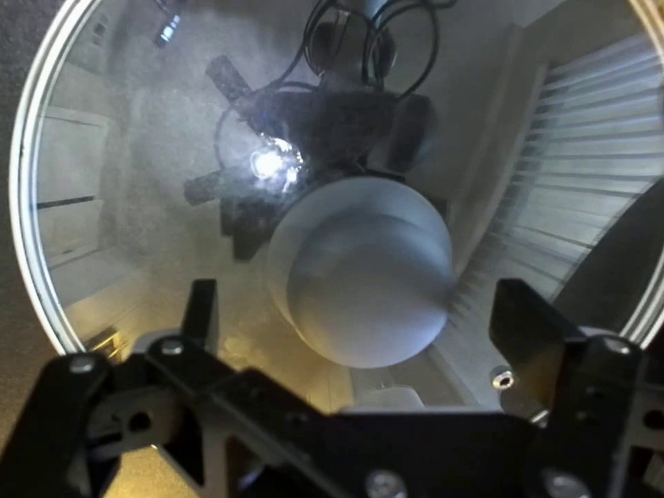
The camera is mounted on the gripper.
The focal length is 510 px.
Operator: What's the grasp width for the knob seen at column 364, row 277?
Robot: 5.8cm
